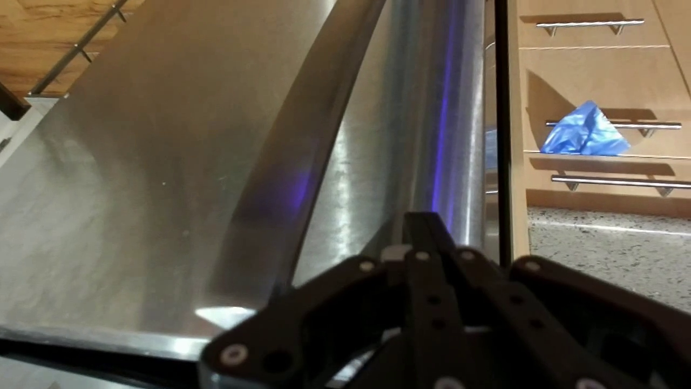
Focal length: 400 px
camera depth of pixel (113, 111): 67 cm
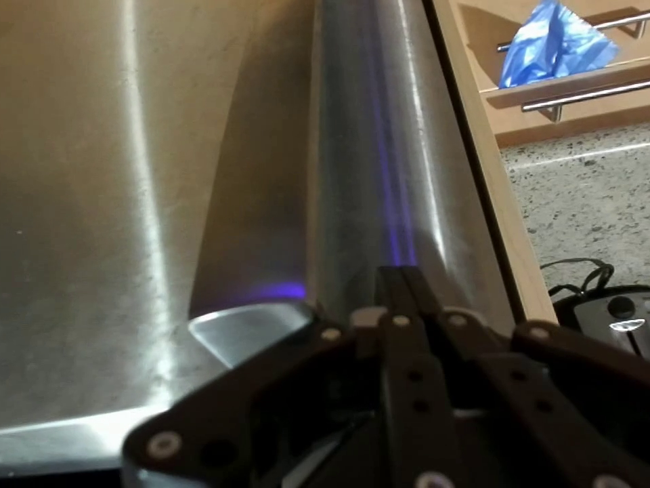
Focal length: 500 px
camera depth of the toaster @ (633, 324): 64 cm
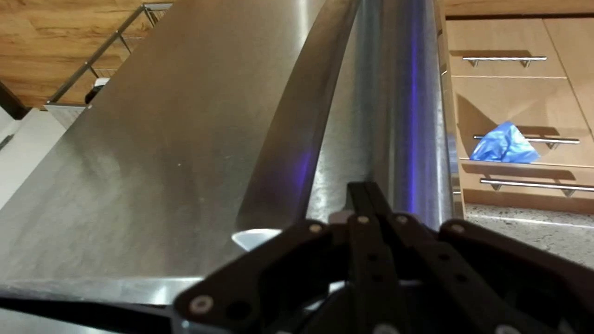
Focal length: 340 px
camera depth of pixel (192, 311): 8 cm
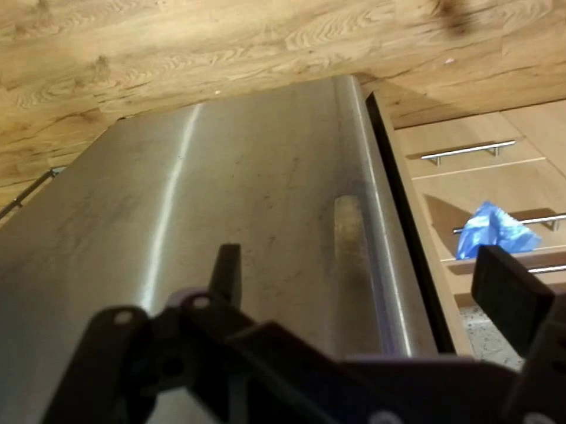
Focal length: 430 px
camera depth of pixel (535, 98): 129 cm
